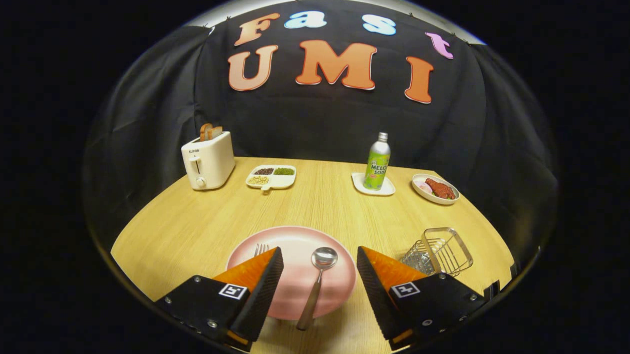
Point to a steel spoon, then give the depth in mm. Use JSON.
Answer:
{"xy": [317, 282], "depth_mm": 198}

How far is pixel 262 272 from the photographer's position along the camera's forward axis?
9.3 centimetres

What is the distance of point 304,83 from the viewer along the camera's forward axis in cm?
62.6

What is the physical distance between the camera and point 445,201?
37.4cm

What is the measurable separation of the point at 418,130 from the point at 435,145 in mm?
142

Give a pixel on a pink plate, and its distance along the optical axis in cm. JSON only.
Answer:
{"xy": [296, 242], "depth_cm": 27.9}

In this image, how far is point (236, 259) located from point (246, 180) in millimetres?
309

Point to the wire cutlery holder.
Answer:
[438,251]

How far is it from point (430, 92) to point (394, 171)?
52.0 cm

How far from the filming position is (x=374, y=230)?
317mm

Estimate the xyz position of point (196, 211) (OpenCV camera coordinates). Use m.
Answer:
(-0.314, 0.098, 0.341)

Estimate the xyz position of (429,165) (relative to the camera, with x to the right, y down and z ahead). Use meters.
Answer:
(0.624, -0.080, 0.735)

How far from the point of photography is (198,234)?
270 mm

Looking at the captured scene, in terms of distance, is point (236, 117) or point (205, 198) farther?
point (236, 117)

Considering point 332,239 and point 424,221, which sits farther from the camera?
point 424,221

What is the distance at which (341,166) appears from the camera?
0.65 metres

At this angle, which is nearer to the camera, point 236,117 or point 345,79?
point 345,79

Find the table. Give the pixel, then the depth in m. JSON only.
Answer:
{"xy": [326, 207], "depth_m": 0.397}

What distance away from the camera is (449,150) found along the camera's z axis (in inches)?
26.32

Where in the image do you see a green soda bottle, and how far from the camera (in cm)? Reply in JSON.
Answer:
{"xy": [377, 162], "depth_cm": 43.0}

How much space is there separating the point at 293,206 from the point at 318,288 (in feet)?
0.78

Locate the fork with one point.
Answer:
(261, 249)

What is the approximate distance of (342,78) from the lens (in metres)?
0.59
